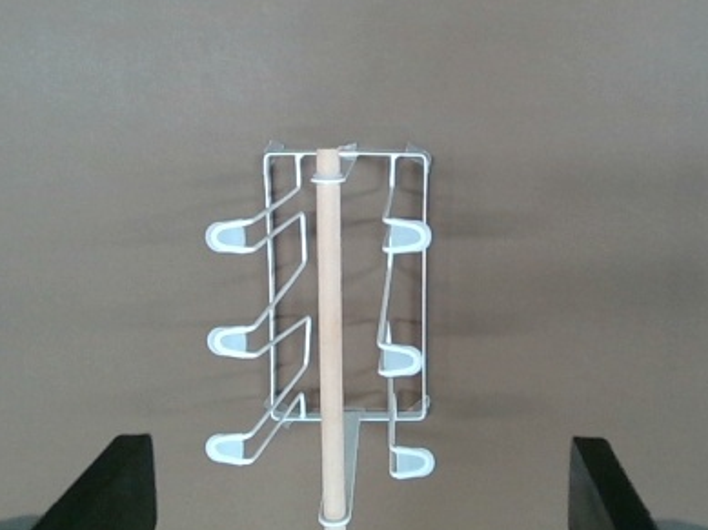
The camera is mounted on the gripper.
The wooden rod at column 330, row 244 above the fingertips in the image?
Yes.
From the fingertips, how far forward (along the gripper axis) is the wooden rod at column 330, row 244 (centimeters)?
25.3 centimeters.
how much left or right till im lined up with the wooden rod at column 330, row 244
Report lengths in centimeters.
Left by 3.5 centimeters.
